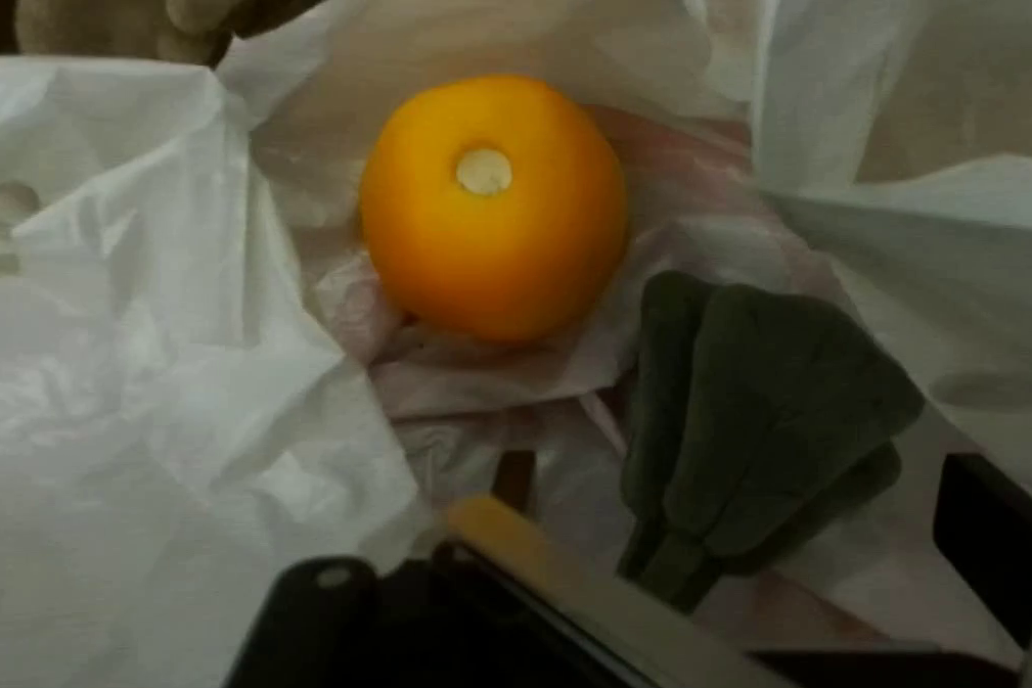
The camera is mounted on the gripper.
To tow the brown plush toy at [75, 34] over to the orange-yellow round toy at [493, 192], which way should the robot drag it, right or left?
right
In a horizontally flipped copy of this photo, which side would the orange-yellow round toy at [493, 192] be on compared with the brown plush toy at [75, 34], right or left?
left
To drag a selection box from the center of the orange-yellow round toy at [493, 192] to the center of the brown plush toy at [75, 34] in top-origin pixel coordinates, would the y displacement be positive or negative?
negative
